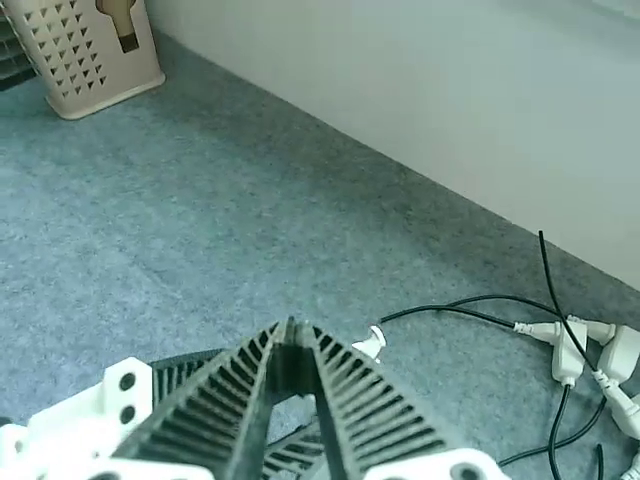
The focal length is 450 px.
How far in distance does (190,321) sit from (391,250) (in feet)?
0.724

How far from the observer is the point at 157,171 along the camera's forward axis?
0.540 metres

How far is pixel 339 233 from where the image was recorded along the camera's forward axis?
504 mm

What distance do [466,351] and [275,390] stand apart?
0.354 metres

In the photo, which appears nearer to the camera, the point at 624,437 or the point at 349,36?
the point at 624,437

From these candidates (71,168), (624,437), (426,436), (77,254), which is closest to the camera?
(426,436)

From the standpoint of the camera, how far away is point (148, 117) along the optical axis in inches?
23.26

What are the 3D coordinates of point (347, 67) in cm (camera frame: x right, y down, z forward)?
(2.1, -20.6, 53.8)

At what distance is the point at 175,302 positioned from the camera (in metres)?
0.445

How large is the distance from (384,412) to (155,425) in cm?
4.4

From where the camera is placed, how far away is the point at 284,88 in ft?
2.078

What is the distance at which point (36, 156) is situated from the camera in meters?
0.544

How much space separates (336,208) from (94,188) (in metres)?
0.279

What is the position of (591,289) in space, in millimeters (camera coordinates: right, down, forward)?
(277, 52, 478)

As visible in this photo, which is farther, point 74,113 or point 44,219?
point 74,113

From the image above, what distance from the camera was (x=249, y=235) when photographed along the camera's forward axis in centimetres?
49.6

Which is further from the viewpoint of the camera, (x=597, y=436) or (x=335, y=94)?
(x=335, y=94)

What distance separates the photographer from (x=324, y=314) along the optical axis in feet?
1.461

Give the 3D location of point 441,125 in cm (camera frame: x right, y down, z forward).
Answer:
(12.7, -13.0, 51.2)

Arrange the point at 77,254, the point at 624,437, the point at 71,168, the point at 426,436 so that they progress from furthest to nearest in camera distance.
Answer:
the point at 71,168, the point at 77,254, the point at 624,437, the point at 426,436

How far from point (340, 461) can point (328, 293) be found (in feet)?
1.233

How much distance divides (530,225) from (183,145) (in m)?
0.431

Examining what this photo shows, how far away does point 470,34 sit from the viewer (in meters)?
0.420
